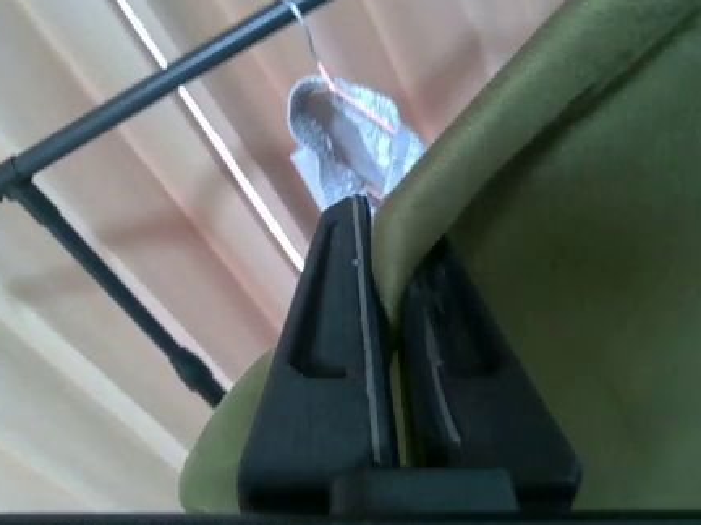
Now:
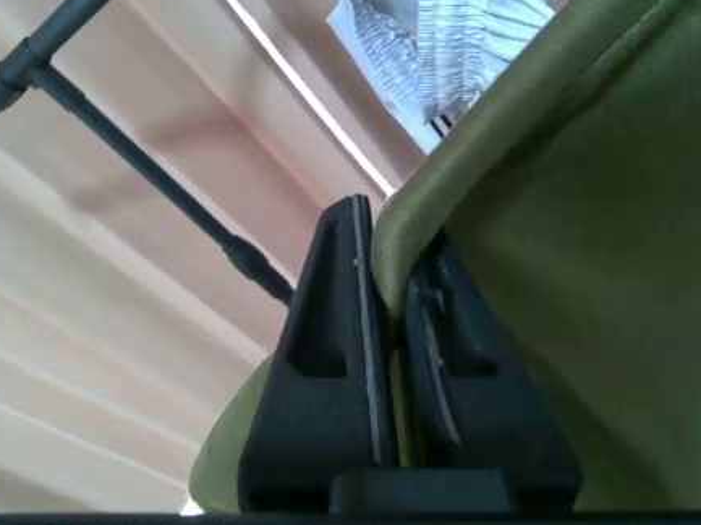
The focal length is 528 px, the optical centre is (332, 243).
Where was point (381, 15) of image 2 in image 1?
[341, 166]
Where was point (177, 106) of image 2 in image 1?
[135, 209]
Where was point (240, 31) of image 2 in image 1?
[207, 151]
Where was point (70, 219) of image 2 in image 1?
[4, 307]
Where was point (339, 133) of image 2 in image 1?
[288, 249]
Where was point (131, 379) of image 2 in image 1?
[38, 477]
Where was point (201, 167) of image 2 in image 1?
[150, 267]
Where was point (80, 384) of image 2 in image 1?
out of view
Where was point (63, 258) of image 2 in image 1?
out of view
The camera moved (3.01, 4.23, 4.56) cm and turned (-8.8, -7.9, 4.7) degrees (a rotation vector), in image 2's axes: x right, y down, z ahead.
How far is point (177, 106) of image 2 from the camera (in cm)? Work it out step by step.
Same point in image 1: (135, 209)
Lens distortion: small
With the camera's turn undone = (135, 209) rotated by (8.8, 7.9, -4.7) degrees = (206, 142)
Disparity in y = 142 − 106 = 36 px
Pixels from centre = 142 − 243 = -101 px
Depth = (focal length × move down − pixels from centre × move ahead) / disparity = (528 × 4.23 − (-101) × 4.56) / 36 = (2233.44 − (-460.56)) / 36 = 2694 / 36 = 74.8 cm
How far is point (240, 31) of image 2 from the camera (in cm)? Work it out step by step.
Same point in image 1: (207, 151)
Lens distortion: small
With the camera's turn undone = (207, 151) rotated by (8.8, 7.9, -4.7) degrees = (268, 76)
Disparity in y = 76 − 31 = 45 px
Pixels from centre = 76 − 243 = -167 px
Depth = (focal length × move down − pixels from centre × move ahead) / disparity = (528 × 4.23 − (-167) × 4.56) / 45 = (2233.44 − (-761.52)) / 45 = 2994.96 / 45 = 66.6 cm
